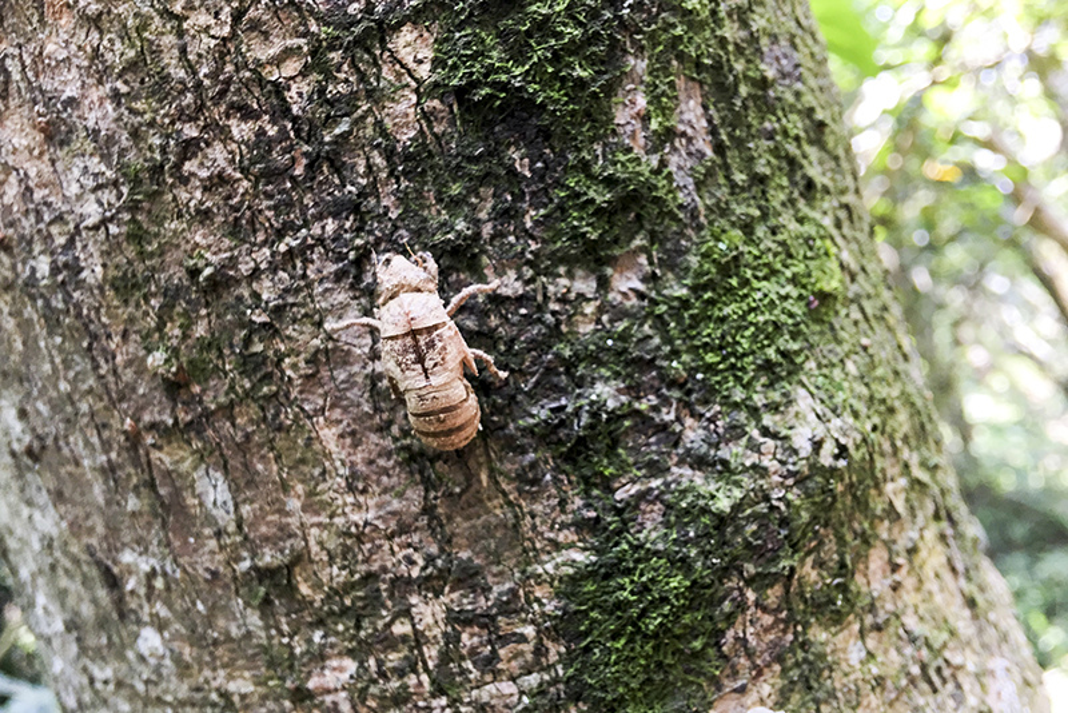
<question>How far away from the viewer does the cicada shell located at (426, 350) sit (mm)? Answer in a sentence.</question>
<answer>The depth is 121 mm.</answer>
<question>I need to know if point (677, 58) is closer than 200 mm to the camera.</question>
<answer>yes</answer>
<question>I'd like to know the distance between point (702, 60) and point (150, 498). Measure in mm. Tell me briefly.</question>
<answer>Approximately 122 mm.</answer>
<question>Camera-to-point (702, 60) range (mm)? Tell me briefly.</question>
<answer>130 mm, roughly.</answer>
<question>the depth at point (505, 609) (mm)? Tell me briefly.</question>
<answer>122 mm.</answer>
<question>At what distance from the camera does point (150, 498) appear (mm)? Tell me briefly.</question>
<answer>About 133 mm.</answer>
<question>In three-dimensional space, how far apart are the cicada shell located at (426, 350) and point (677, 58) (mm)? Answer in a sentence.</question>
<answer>It comes to 65 mm.</answer>
